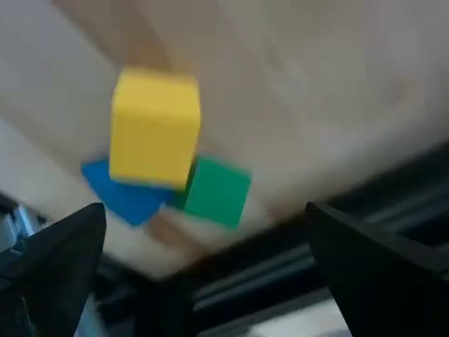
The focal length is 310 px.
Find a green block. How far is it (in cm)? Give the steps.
Pixel: (218, 192)
Endpoints: (206, 218), (226, 164)
Apparent size = √((226 - 206)² + (218 - 164)²) = 58 px
Real size ≈ 2.9 cm
Distance = focal length × real size / apparent size = 310 × 2.9 / 58 = 15.5 cm
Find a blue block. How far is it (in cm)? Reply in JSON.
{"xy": [127, 198], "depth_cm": 15.6}
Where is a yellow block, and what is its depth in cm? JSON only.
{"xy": [155, 139], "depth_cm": 11.5}
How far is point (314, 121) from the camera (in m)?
0.141
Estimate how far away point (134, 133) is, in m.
0.113
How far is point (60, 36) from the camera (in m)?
0.114
